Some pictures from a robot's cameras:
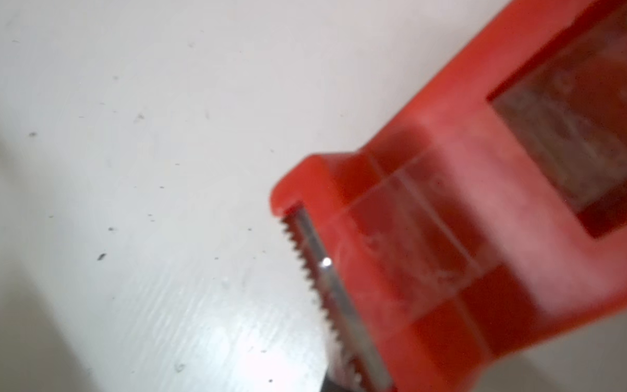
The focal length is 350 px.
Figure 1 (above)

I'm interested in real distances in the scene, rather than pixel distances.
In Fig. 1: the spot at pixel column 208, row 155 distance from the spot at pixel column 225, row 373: 8.1 centimetres.
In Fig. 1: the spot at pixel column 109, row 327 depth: 16.7 centimetres.
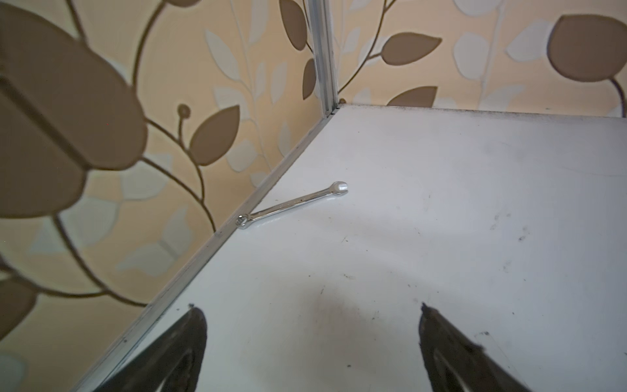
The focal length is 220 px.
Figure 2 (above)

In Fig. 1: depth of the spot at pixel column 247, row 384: 13.9 centimetres.
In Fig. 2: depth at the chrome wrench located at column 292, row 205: 32.0 centimetres.
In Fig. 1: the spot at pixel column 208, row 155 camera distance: 15.2 centimetres.
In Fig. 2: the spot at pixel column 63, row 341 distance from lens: 23.1 centimetres.
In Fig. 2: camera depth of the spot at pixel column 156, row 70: 23.9 centimetres.
